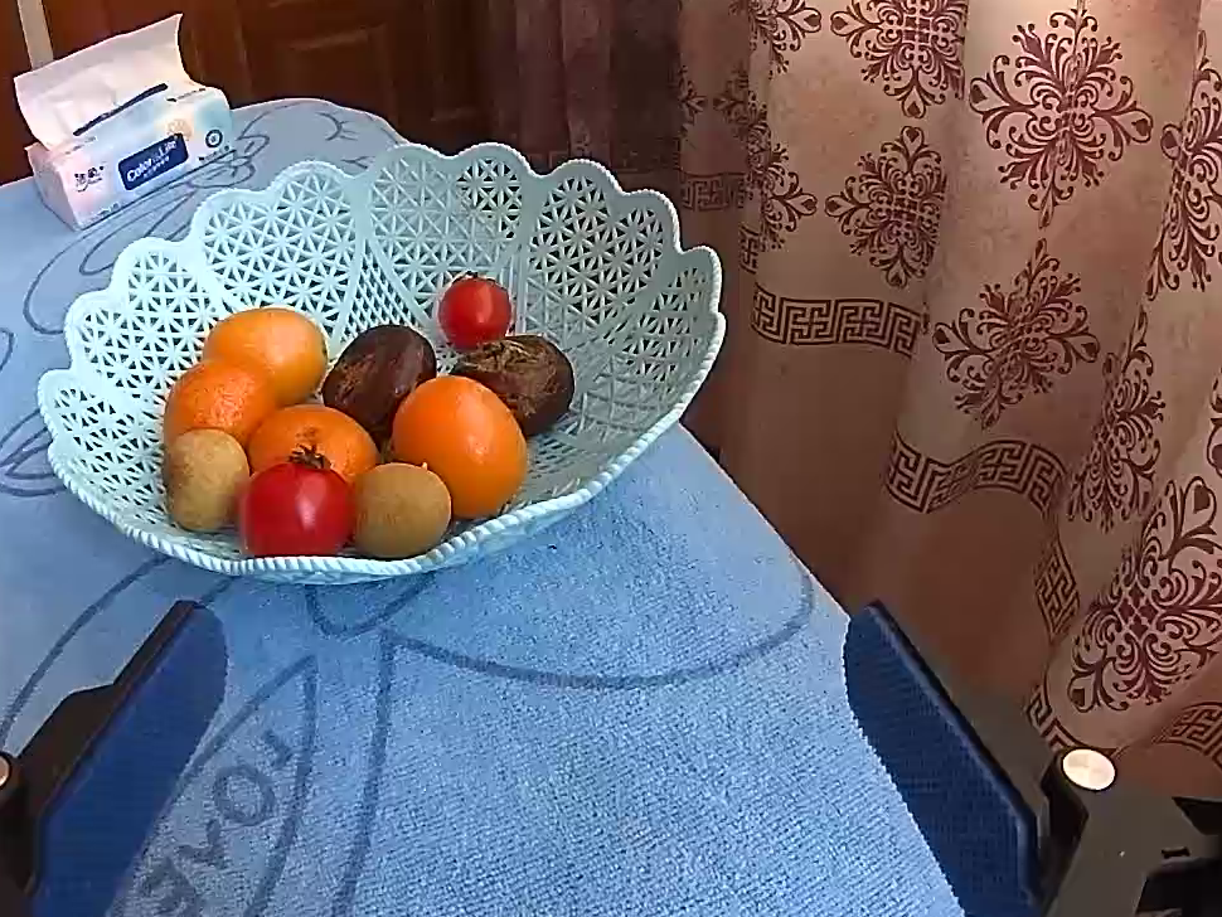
To make space for a caption beside the brown fruit at (525, 370), away from the small red tomato at (295, 508), should the image be padded on the left or right edge?
right
A person faces the camera. To push the small red tomato at (295, 508) toward the brown fruit at (525, 370), which way should they slide it, their right or left?
left
